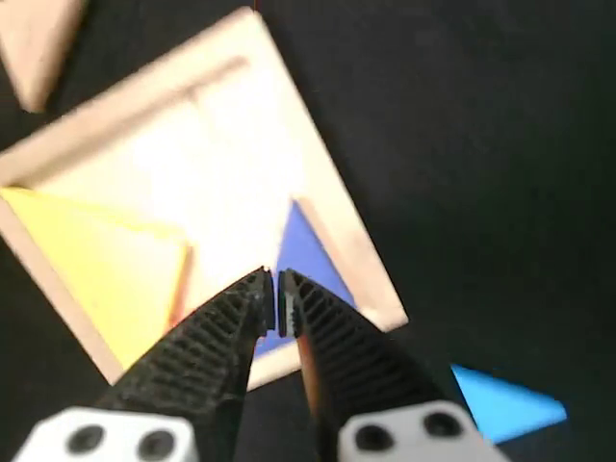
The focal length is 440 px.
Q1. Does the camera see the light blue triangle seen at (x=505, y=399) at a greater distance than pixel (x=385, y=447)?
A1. Yes.

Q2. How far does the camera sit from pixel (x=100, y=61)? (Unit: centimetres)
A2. 15.4 cm.

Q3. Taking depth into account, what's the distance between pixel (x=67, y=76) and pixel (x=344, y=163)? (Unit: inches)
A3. 4.1 in.

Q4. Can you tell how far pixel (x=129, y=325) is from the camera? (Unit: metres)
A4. 0.178 m.

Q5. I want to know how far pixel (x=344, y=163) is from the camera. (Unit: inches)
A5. 6.4 in.

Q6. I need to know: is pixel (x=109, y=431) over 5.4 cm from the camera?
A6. Yes.

